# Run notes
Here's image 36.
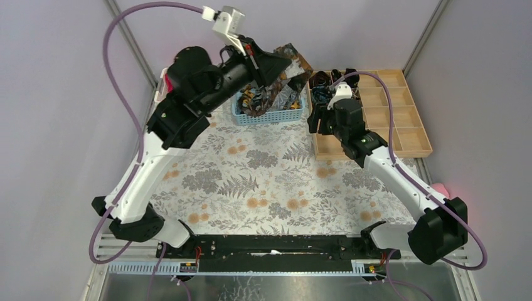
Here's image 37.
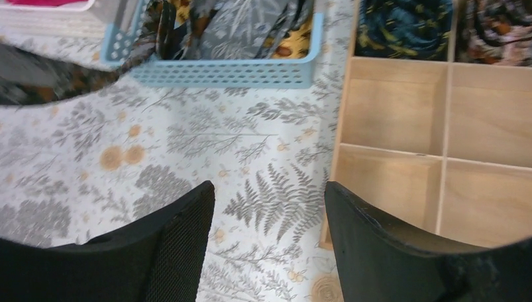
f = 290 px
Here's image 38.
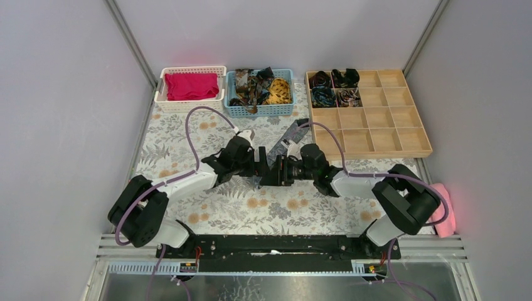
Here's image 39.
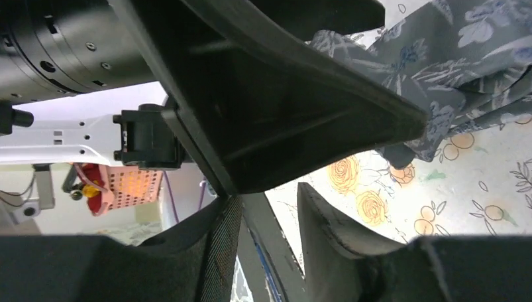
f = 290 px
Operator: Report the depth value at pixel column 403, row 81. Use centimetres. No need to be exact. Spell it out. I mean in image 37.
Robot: Thirty-six centimetres
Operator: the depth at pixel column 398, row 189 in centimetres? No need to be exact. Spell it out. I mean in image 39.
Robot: Twenty centimetres
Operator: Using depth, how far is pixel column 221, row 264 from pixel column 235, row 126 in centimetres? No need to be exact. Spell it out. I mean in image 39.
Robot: Five centimetres
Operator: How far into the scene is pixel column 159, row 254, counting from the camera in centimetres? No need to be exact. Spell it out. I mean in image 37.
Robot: Eight centimetres
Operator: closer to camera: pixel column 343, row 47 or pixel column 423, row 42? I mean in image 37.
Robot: Pixel column 423, row 42
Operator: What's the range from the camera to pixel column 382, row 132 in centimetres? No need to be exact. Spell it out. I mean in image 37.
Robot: Thirty-six centimetres
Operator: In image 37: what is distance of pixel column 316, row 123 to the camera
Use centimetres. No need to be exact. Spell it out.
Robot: Thirty-eight centimetres
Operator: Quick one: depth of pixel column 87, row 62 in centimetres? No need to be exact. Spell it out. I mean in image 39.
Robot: Twelve centimetres
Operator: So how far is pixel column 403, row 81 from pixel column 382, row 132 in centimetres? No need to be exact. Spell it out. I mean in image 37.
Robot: Seven centimetres
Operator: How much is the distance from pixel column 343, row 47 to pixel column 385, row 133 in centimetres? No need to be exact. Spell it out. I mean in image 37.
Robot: Fourteen centimetres
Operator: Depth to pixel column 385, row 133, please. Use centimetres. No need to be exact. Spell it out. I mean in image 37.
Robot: Thirty-six centimetres
